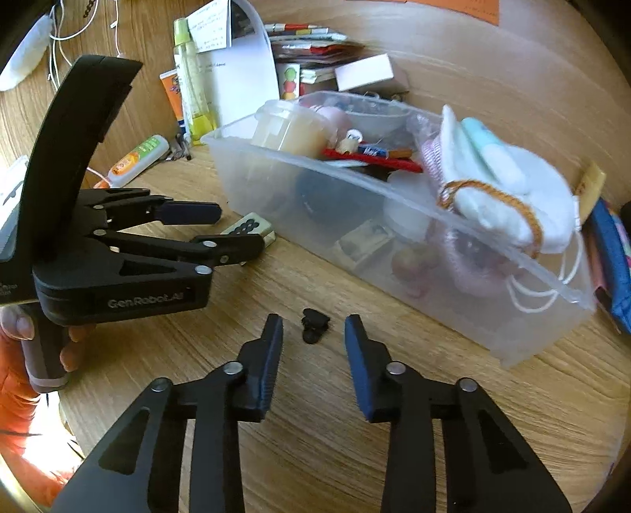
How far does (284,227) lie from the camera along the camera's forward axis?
0.570 ft

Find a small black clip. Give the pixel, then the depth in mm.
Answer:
(313,324), 133 mm

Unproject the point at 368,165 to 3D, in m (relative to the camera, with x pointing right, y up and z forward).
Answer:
(0.041, 0.070, 0.163)

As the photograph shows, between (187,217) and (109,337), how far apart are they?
0.12 m

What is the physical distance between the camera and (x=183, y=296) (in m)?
0.09

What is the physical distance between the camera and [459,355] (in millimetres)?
119

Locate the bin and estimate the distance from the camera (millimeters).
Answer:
[433, 213], 86 millimeters

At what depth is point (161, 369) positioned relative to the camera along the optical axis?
12.1 cm

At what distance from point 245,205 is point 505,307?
188mm

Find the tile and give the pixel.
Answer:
(249, 229)

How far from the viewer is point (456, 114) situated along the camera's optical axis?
0.24 meters

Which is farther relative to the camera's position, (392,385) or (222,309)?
(222,309)

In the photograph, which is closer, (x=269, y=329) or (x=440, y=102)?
(x=269, y=329)

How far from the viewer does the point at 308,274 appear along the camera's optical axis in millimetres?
163

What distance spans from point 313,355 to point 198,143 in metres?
0.36

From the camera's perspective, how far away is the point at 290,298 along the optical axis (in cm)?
15.2

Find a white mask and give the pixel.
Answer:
[546,191]

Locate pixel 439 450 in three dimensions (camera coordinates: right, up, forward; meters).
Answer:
(0.067, -0.098, 0.086)

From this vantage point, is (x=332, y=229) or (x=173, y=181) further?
(x=173, y=181)

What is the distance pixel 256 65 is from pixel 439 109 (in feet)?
0.80

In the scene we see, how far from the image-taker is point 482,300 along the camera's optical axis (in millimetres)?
97
